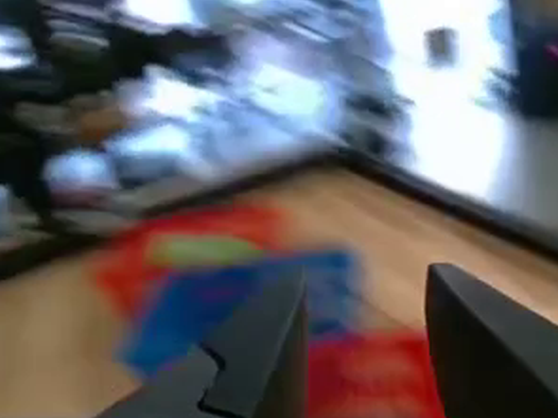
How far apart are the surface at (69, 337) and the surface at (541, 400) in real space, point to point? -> Around 21.0 inches
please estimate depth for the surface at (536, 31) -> Around 133.9 inches
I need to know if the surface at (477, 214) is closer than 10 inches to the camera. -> Nope
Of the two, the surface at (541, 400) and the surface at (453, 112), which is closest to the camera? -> The surface at (541, 400)
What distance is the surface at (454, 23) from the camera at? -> Around 134.7 inches
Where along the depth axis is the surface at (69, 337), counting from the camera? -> Around 21.5 inches
